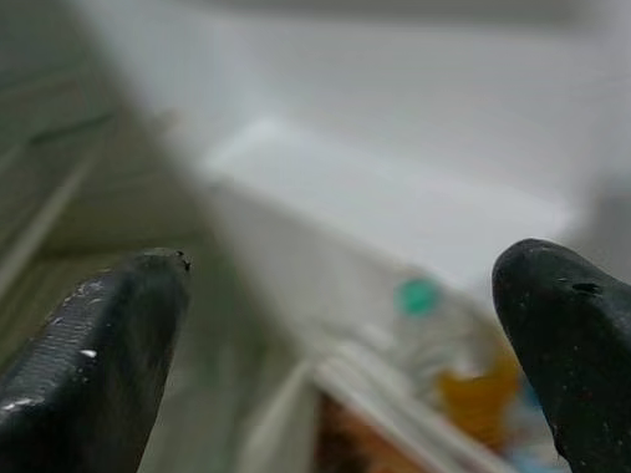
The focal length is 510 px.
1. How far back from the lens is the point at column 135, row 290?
76 mm
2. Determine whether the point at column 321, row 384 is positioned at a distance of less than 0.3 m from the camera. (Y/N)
N
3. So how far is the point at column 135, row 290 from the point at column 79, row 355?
16 mm
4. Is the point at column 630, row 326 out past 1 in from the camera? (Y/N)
Y
